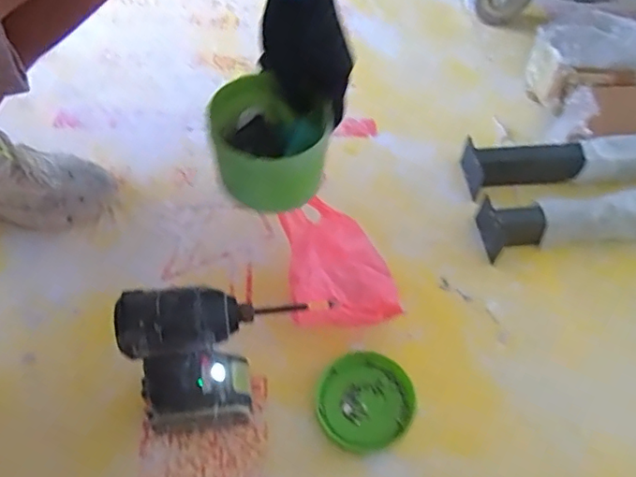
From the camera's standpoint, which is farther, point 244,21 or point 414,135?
point 244,21

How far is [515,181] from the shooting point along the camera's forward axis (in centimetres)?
87.0

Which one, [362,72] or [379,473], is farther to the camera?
[362,72]

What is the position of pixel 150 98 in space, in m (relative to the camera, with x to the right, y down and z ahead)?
(-0.269, -0.224, 0.918)

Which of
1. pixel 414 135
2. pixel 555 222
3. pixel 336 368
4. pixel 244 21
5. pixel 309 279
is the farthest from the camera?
pixel 244 21

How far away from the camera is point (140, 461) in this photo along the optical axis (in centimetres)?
60.7

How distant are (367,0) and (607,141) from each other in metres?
0.546

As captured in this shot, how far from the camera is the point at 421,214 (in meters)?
0.838

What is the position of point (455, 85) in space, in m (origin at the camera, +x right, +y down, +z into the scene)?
(0.250, -0.276, 1.014)

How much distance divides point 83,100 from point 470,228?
63.4cm

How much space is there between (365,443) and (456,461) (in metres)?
0.110

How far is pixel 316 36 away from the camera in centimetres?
50.8

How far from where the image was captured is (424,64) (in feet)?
3.392

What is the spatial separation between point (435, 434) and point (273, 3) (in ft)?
1.648

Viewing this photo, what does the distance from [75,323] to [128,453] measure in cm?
17.4

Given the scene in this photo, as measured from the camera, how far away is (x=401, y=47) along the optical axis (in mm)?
1049

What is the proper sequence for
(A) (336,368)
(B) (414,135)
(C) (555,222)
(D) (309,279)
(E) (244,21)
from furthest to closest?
(E) (244,21) → (B) (414,135) → (C) (555,222) → (A) (336,368) → (D) (309,279)

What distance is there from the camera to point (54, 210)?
2.456ft

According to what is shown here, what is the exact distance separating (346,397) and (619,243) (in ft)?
1.547

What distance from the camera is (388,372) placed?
0.679 m

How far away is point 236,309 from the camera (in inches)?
19.11

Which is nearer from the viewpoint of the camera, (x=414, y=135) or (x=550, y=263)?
(x=550, y=263)

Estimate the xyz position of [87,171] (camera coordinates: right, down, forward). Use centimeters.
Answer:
(-31.1, -8.9, 76.8)
